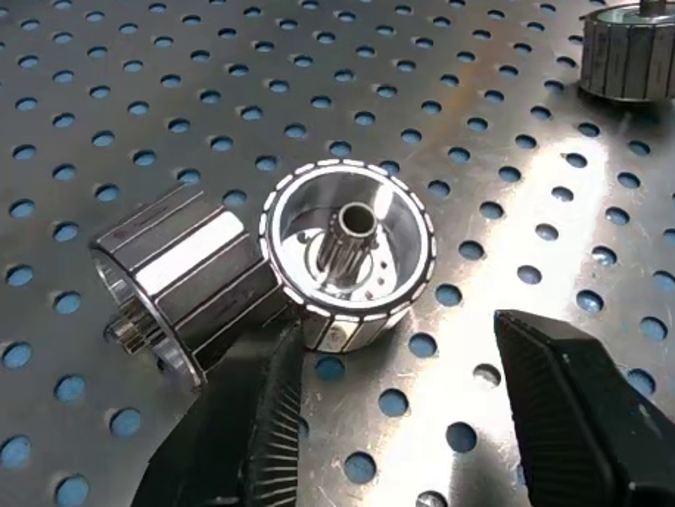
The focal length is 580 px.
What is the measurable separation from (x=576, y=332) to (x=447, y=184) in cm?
7.0

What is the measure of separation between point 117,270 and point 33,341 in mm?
31

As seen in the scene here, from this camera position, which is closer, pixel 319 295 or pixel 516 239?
pixel 319 295

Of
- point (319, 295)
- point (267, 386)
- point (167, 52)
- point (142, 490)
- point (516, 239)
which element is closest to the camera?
point (142, 490)

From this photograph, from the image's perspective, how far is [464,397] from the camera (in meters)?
0.124

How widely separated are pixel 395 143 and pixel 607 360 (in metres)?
0.099

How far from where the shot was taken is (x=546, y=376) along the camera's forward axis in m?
0.091

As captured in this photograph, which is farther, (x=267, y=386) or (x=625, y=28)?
(x=625, y=28)

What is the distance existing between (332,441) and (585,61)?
14.5 centimetres

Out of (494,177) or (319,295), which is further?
(494,177)

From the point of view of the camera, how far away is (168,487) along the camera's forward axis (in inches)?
2.71

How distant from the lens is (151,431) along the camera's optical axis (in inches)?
4.57

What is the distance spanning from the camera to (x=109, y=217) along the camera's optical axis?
14.7 cm

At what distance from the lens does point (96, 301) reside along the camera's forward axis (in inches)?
5.21

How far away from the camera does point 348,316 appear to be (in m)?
0.114

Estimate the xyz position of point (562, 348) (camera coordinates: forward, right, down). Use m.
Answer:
(0.088, 0.034, 0.015)

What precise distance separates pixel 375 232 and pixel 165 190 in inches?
2.51

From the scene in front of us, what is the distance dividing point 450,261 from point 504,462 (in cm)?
5.0

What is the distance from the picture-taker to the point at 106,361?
12.4cm

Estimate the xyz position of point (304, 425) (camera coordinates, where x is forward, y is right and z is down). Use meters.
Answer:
(0.118, -0.007, 0.035)

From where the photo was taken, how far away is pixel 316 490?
111 mm

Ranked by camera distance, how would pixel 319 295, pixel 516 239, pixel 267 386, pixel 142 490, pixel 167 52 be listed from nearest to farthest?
pixel 142 490, pixel 267 386, pixel 319 295, pixel 516 239, pixel 167 52

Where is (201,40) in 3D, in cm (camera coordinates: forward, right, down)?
(19.1, -4.5, -7.0)
